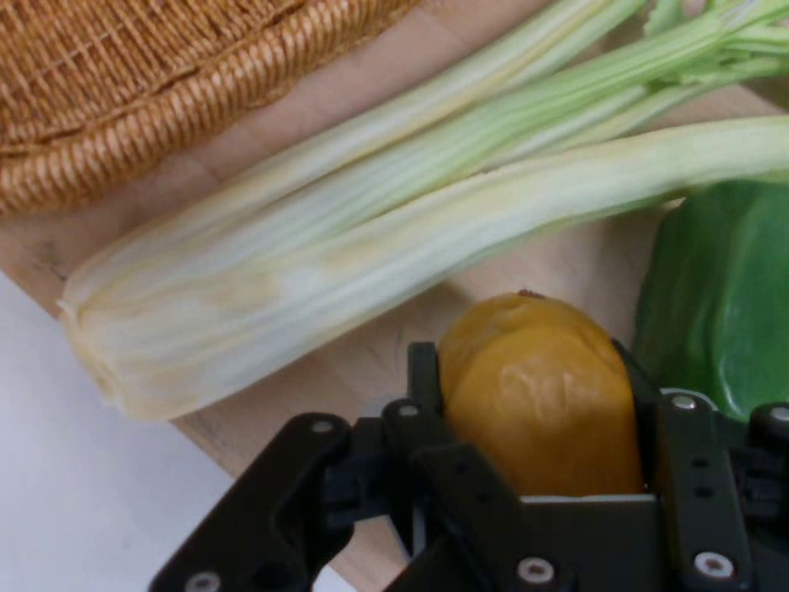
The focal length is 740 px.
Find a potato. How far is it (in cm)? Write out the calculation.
Position in the image: (543, 395)
Edges: (442, 394), (648, 391)
Span in the image = √((648 - 442)² + (394 - 391)²) = 206 px
Physical span ≈ 4.4 cm
Distance = focal length · physical span / span in the image = 740 · 4.4 / 206 = 15.8 cm
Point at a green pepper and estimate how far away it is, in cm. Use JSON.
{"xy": [720, 296], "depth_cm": 20.4}
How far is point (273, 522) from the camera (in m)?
0.11
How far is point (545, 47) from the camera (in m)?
0.25
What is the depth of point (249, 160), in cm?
25.6
